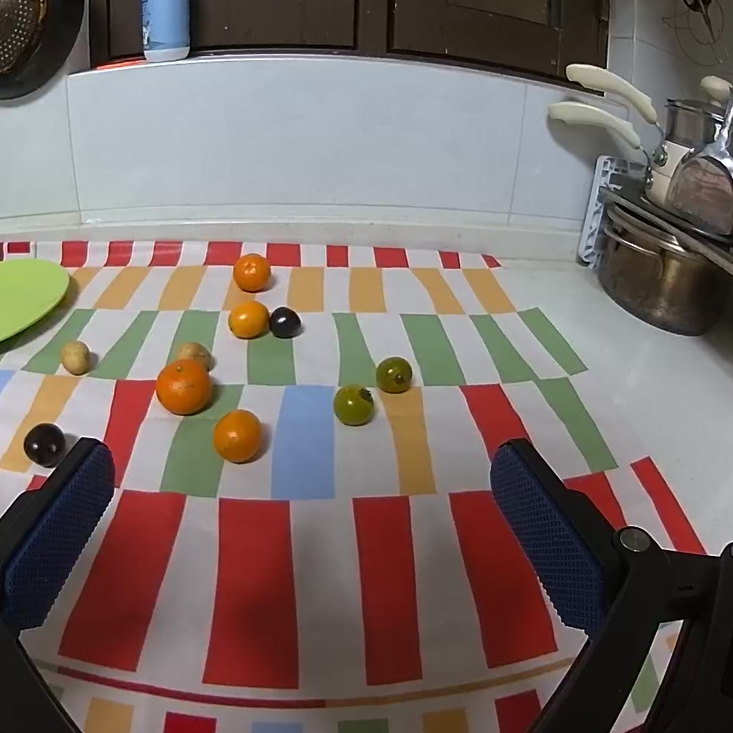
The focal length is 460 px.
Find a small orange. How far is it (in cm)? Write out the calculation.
Pixel: (183, 385)
Edge pixels: (183, 359), (183, 414)
Apparent size = 414 − 359 = 55 px
Actual size ≈ 4.0 cm
Depth = focal length × actual size / apparent size = 460 × 4.0 / 55 = 33.5 cm
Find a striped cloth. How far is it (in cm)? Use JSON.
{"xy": [339, 593], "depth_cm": 20.0}
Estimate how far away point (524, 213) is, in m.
0.58
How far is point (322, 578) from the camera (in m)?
0.21
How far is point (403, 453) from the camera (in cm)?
29.1
